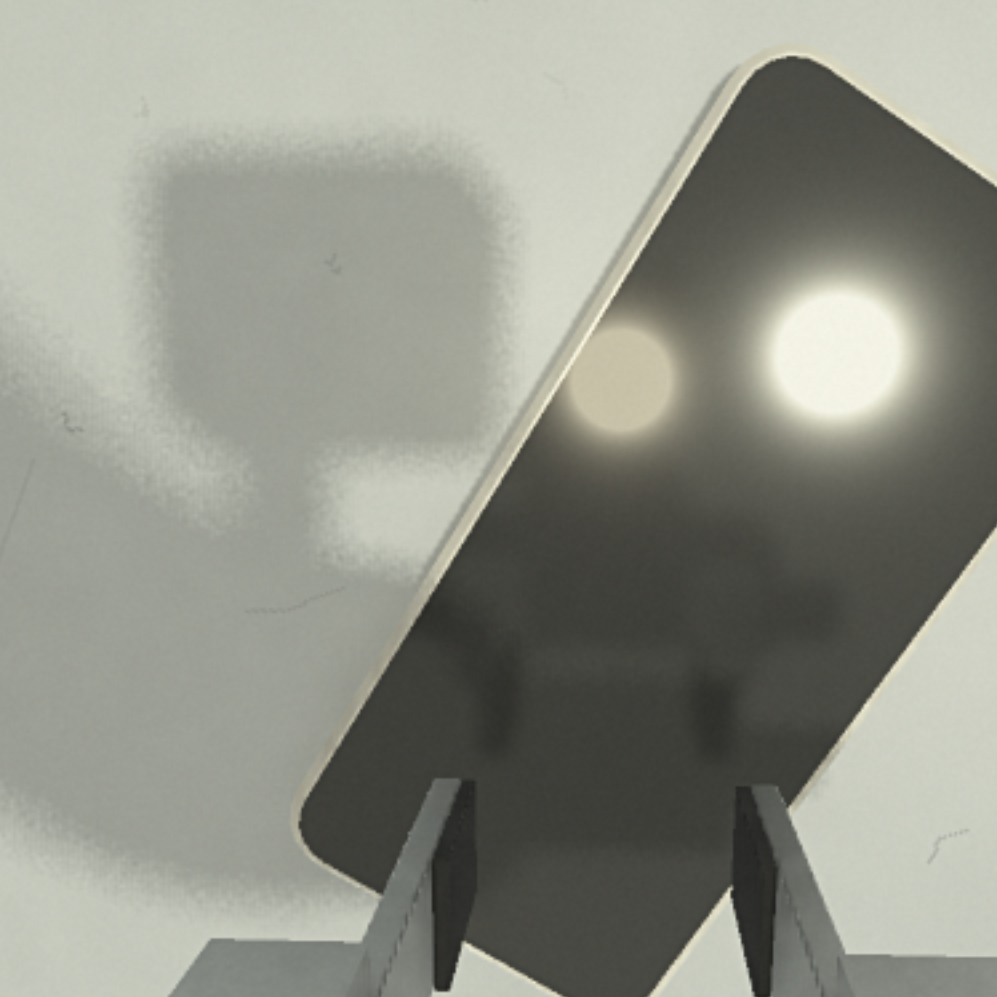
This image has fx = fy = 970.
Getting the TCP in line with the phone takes 0.017 m to the right and 0.040 m up.
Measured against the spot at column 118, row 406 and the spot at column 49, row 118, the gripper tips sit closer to the spot at column 118, row 406.
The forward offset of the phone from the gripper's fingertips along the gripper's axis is 0.020 m.
